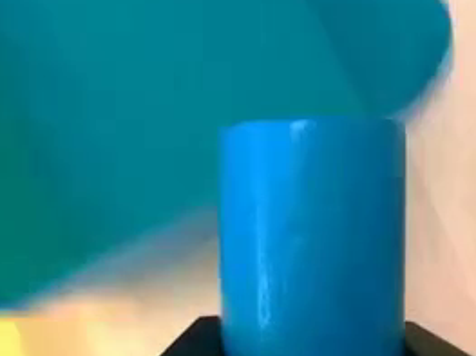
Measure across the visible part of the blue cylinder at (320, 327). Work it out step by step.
True size ~ 2.5 cm
Opposite edges: (223, 327), (402, 327)
Size in the image = 402 - 223 = 179 px
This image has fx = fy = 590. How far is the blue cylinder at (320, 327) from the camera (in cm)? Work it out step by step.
Depth = focal length * true size / size in the image = 590 * 2.5 / 179 = 8.2 cm
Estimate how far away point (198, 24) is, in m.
0.20
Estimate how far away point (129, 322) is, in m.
0.19
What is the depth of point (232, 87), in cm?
19.6
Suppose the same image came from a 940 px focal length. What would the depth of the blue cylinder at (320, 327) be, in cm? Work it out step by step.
Depth = focal length * true size / size in the image = 940 * 2.5 / 179 = 13.1 cm
